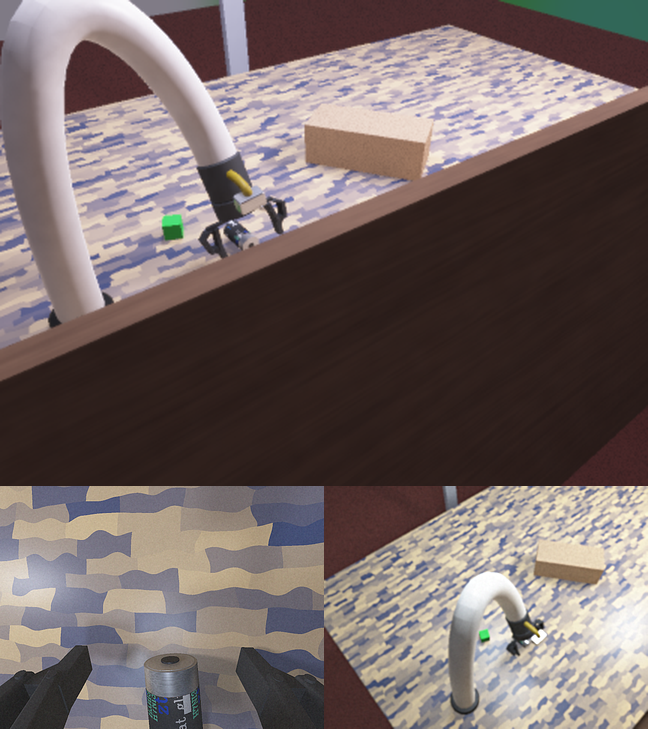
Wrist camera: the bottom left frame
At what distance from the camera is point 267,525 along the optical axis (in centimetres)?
10.8

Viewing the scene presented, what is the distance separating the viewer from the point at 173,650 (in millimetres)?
119

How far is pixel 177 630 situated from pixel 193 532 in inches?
2.75

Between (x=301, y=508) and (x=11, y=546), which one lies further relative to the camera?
(x=11, y=546)

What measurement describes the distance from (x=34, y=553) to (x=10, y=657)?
0.089 m

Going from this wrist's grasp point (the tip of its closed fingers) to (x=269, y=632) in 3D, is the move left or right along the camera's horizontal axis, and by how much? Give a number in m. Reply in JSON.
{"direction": "right", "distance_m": 0.070}

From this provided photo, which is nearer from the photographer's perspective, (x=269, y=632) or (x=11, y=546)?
(x=269, y=632)

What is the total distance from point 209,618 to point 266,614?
3.7 cm

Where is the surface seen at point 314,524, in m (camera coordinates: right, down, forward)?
(0.096, -0.052, 0.105)

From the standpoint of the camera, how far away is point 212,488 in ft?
0.369

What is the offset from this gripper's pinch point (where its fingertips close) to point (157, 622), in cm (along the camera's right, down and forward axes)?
(-0.4, -2.3, 1.2)

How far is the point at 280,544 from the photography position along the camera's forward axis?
0.353ft

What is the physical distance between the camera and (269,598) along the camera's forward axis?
110 mm

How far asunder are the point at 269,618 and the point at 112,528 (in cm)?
12.7

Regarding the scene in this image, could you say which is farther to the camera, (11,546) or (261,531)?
(11,546)

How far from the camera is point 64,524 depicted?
128 mm

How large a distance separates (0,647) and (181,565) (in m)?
0.164

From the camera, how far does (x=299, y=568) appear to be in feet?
0.349

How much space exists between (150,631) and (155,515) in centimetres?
8.3

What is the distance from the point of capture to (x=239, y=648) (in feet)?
0.371

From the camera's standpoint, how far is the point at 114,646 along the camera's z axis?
126 millimetres

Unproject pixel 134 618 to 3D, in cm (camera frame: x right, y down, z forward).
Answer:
(-2.1, 0.8, 12.3)

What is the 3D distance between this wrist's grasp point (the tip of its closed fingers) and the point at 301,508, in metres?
0.130

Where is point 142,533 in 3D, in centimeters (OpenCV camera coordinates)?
(-1.4, -5.4, 12.0)
